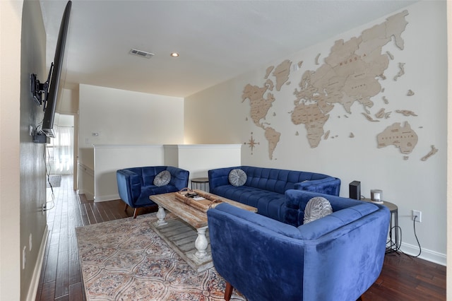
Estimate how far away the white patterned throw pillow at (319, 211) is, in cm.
170.6
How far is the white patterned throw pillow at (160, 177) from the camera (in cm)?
390.6
